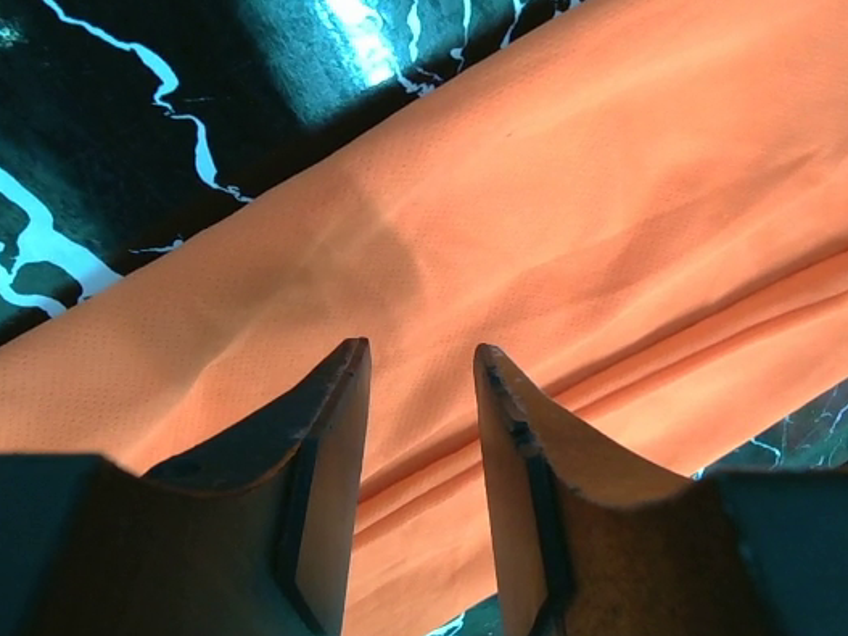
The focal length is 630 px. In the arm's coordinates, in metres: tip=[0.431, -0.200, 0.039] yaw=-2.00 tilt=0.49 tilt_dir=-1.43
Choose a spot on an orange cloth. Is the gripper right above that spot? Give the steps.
Orange cloth: at (675, 202)
Where the gripper would land: (387, 301)
Error right in the picture ~ 0.089 m
Error up in the picture ~ 0.014 m
Picture right, in the arm's axes = (cos(yaw), sin(yaw)) = (cos(-2.00), sin(-2.00)) = (-0.416, -0.909)
Picture up, in the arm's axes = (-sin(yaw), cos(yaw)) = (0.909, -0.416)
Move = error right * picture right + error up * picture up = 0.089 * (-0.416, -0.909) + 0.014 * (0.909, -0.416) = (-0.024, -0.087) m
New position = tip + move = (0.431, -0.200) + (-0.024, -0.087) = (0.407, -0.287) m
Distance to move = sqrt((-0.024)**2 + (-0.087)**2) = 0.090 m
Lined up (within 0.02 m)? 0.090 >= 0.02, so no
